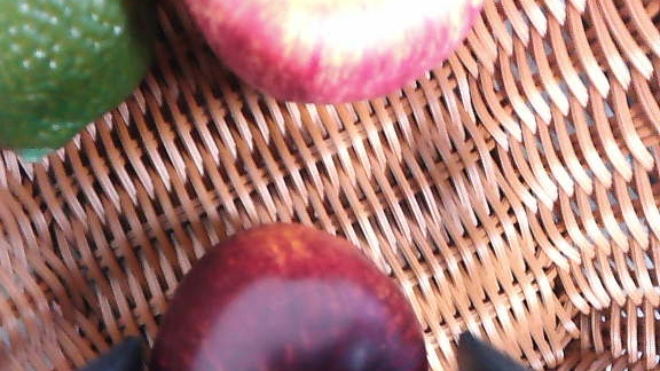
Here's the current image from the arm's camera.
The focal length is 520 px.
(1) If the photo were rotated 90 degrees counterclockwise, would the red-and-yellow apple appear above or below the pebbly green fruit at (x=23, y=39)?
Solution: above
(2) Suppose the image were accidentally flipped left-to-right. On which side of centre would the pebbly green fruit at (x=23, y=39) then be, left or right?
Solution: right
